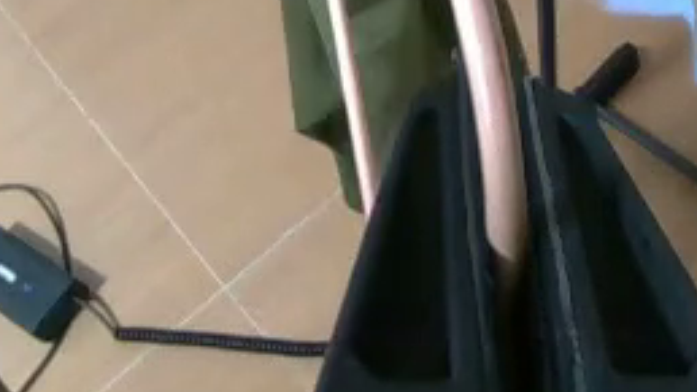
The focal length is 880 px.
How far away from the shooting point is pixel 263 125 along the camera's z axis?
1378 millimetres

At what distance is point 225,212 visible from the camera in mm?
1334

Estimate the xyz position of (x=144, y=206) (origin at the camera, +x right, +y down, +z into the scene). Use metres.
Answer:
(-0.304, 0.015, 1.381)

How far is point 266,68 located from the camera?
142.3 cm

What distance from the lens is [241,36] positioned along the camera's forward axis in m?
1.465

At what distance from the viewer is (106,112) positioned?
1.481 m

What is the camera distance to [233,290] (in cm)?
127.5

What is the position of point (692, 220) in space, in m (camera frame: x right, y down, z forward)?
(0.457, 0.033, 1.129)

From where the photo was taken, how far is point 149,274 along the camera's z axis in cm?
132.9

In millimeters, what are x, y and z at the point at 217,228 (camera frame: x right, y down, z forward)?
(-187, 47, 1328)

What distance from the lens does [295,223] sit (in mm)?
1294

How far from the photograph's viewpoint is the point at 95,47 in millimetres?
1545
